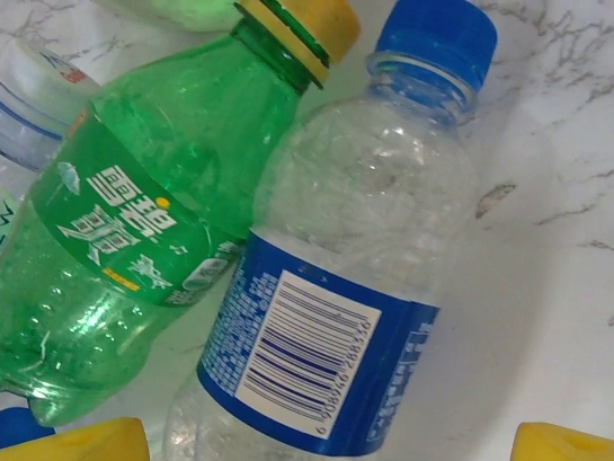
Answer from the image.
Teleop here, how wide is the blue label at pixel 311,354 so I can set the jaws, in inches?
roughly 2.0 in

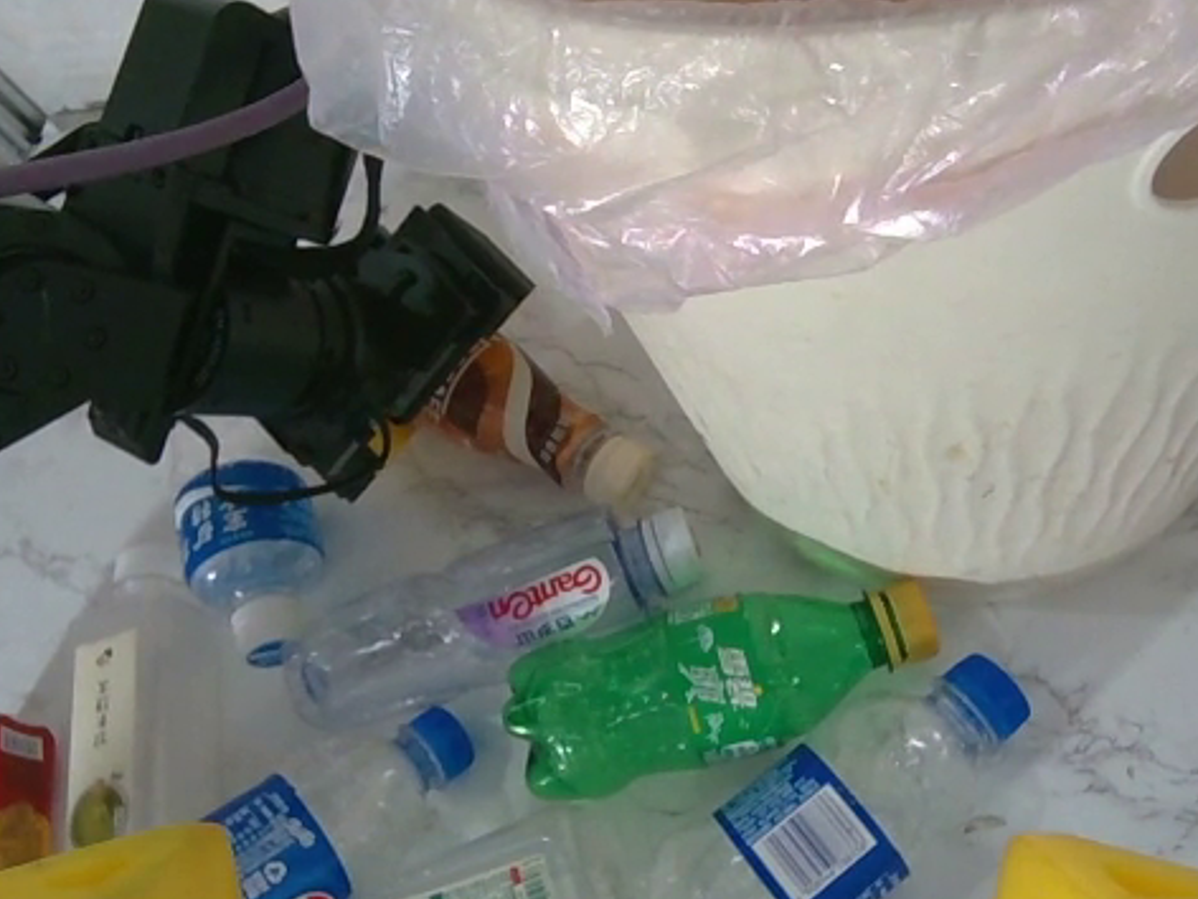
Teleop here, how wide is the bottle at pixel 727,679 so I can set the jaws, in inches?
roughly 2.2 in

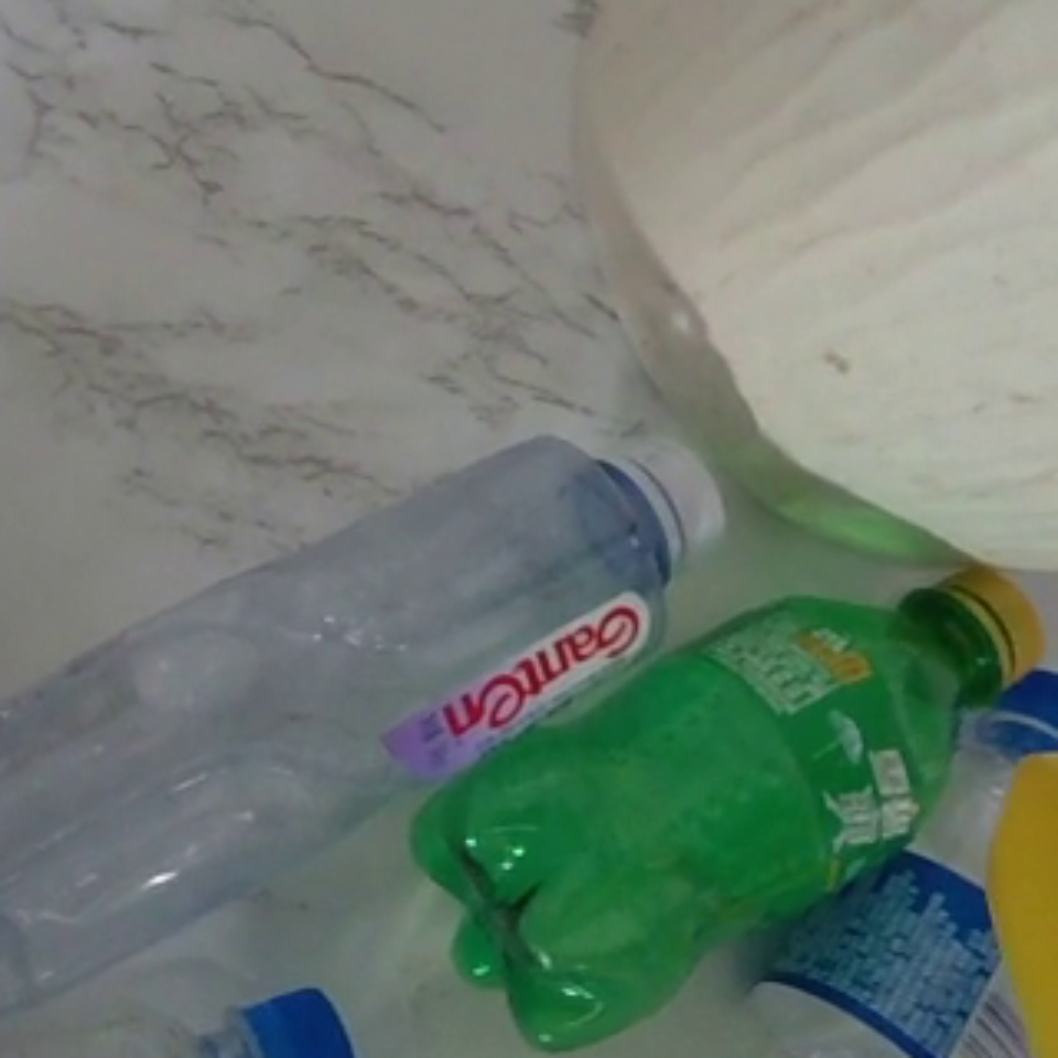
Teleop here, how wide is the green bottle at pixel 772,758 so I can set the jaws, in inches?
roughly 2.3 in

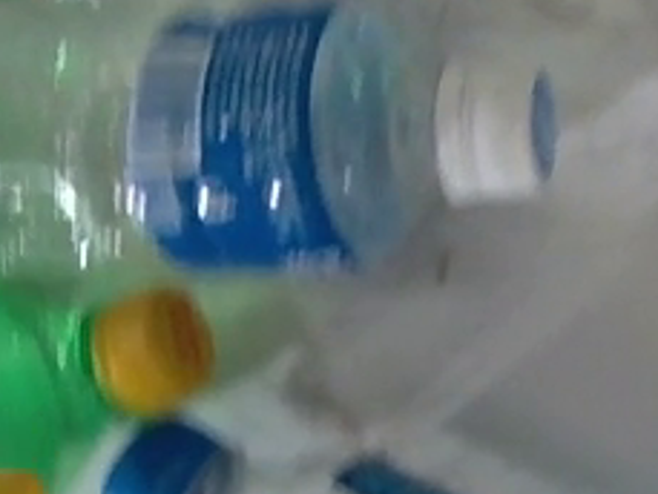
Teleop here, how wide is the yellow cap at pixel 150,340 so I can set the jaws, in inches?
roughly 1.1 in

